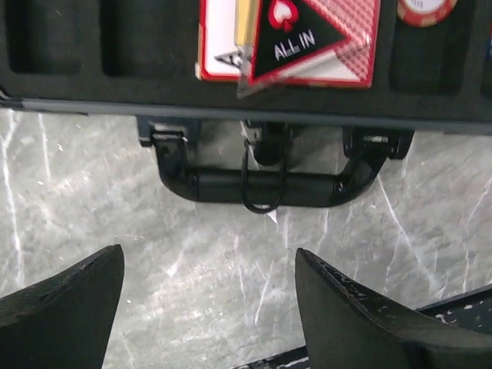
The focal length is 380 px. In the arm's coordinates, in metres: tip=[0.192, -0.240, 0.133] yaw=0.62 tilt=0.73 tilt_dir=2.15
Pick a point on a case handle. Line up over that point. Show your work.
Case handle: at (264, 179)
Going straight down, the gripper lands at: (207, 208)
Error right in the image ≈ 0.036 m
Error up in the image ≈ 0.023 m
Image right, in the arm's axes = (cos(yaw), sin(yaw)) = (cos(0.62), sin(0.62)) = (0.814, 0.581)
Image up, in the arm's axes = (-sin(yaw), cos(yaw)) = (-0.581, 0.814)
Move = error right × image right + error up × image up = 0.036 × (0.814, 0.581) + 0.023 × (-0.581, 0.814) = (0.016, 0.040) m
New position = tip + move = (0.192, -0.240) + (0.016, 0.040) = (0.208, -0.200) m
Length of the move = √(0.016² + 0.040²) = 0.043 m
Lined up before the move (within 0.02 m)? 0.043 ≥ 0.02, so no
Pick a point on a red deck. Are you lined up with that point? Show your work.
Red deck: at (360, 55)
Going straight down, the gripper lands at: (207, 208)
Error right in the image ≈ 0.077 m
Error up in the image ≈ 0.091 m
Image right, in the arm's axes = (cos(yaw), sin(yaw)) = (cos(0.62), sin(0.62)) = (0.814, 0.581)
Image up, in the arm's axes = (-sin(yaw), cos(yaw)) = (-0.581, 0.814)
Move = error right × image right + error up × image up = 0.077 × (0.814, 0.581) + 0.091 × (-0.581, 0.814) = (0.010, 0.119) m
New position = tip + move = (0.192, -0.240) + (0.010, 0.119) = (0.202, -0.121) m
Length of the move = √(0.010² + 0.119²) = 0.119 m
Lined up (within 0.02 m)? 0.119 ≥ 0.02, so no
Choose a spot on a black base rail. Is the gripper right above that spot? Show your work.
Black base rail: at (482, 297)
Going straight down, the gripper lands at: (207, 208)
Error right in the image ≈ 0.212 m
Error up in the image ≈ -0.066 m
Image right, in the arm's axes = (cos(yaw), sin(yaw)) = (cos(0.62), sin(0.62)) = (0.814, 0.581)
Image up, in the arm's axes = (-sin(yaw), cos(yaw)) = (-0.581, 0.814)
Move = error right × image right + error up × image up = 0.212 × (0.814, 0.581) + (-0.066) × (-0.581, 0.814) = (0.211, 0.069) m
New position = tip + move = (0.192, -0.240) + (0.211, 0.069) = (0.403, -0.171) m
Length of the move = √(0.211² + 0.069²) = 0.222 m
Lined up (within 0.02 m)? 0.222 ≥ 0.02, so no
